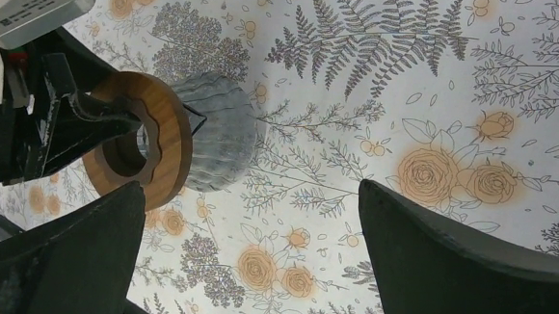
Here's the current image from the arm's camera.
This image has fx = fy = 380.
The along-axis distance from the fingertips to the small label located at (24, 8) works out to 3.8 cm.
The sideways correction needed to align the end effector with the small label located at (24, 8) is 7.8 cm left.
